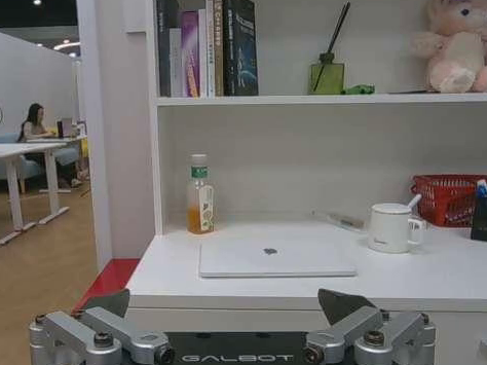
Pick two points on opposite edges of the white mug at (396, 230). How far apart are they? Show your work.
Actual size: about 10.8 cm
Edge pixels: (396, 204), (396, 252)
Apparent size = 252 - 204 = 48 px
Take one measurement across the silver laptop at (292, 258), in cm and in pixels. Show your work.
Actual size: about 30.6 cm
Edge pixels: (199, 258), (344, 258)
Apparent size = 344 - 199 = 145 px
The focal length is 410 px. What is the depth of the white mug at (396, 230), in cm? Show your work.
Distance from the camera = focal length * actual size / apparent size = 410 * 10.8 / 48 = 92.2 cm
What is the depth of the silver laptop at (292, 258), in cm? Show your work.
Distance from the camera = focal length * actual size / apparent size = 410 * 30.6 / 145 = 86.5 cm
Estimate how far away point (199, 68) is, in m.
1.01
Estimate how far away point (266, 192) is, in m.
1.25
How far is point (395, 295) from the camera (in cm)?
70.0
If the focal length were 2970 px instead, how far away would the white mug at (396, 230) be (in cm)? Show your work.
Distance from the camera = focal length * actual size / apparent size = 2970 * 10.8 / 48 = 668.3 cm
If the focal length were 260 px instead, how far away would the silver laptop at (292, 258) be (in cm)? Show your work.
Distance from the camera = focal length * actual size / apparent size = 260 * 30.6 / 145 = 54.9 cm
